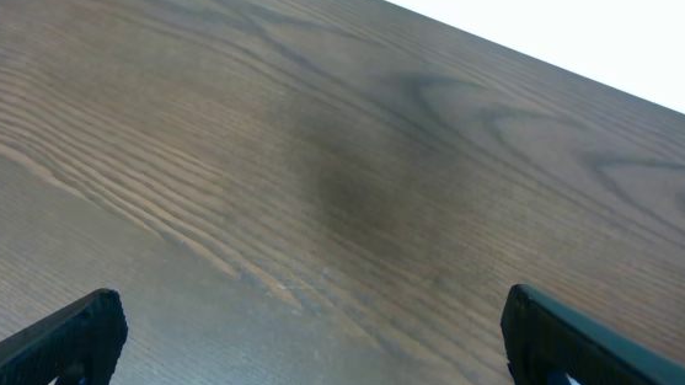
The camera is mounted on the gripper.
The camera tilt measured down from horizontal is 70°.
